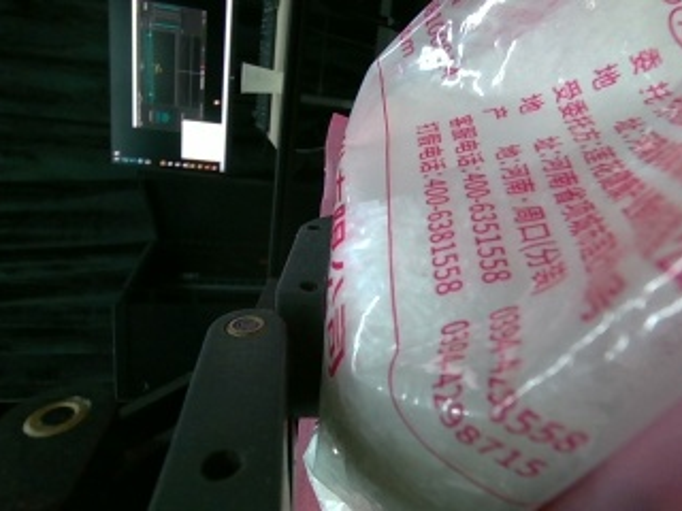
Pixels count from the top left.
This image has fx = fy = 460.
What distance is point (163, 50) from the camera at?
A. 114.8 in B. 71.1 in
B
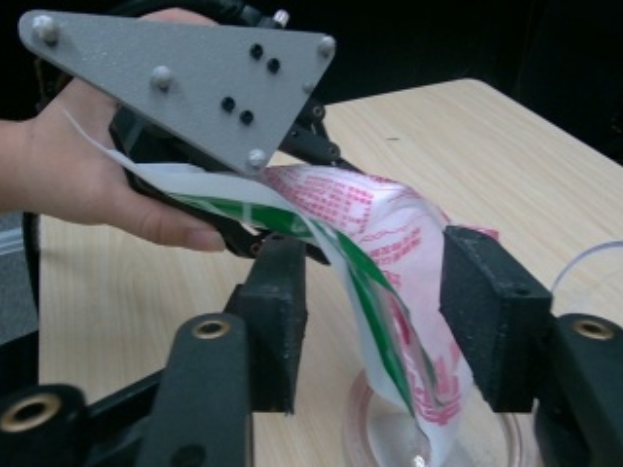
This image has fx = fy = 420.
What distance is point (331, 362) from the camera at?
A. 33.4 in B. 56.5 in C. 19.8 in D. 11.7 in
D
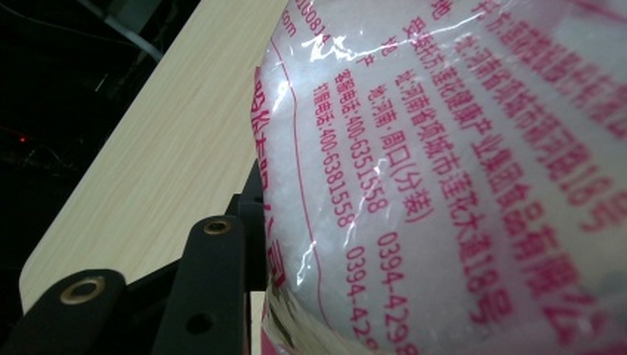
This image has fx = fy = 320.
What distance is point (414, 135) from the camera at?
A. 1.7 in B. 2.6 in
B
